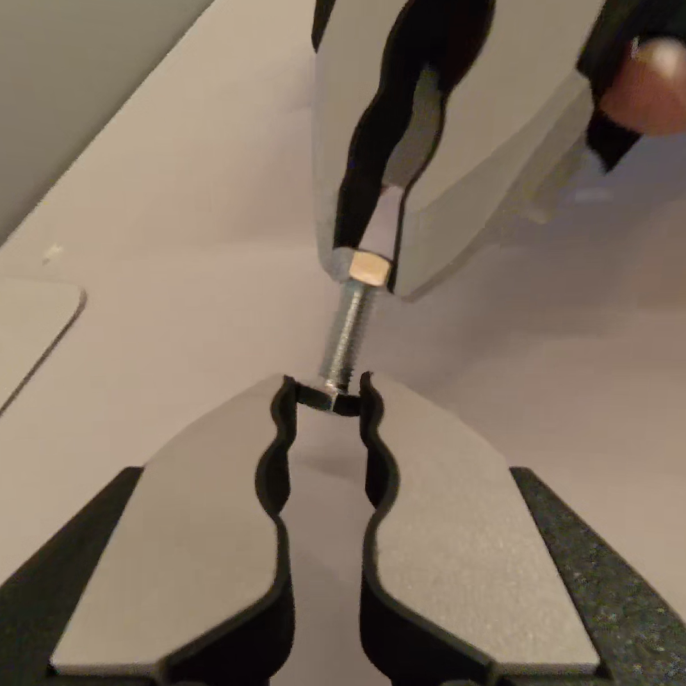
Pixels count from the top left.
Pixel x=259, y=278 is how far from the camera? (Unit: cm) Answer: 29.0 centimeters, roughly.
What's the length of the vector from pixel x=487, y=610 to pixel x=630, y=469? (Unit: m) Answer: Straight line: 0.107 meters.
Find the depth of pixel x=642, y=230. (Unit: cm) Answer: Somewhere near 21.0 centimeters.
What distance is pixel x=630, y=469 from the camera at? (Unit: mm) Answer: 151 millimeters.
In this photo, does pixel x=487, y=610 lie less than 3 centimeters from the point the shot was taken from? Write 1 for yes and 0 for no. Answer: 0
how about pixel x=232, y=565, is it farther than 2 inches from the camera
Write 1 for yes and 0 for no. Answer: 1
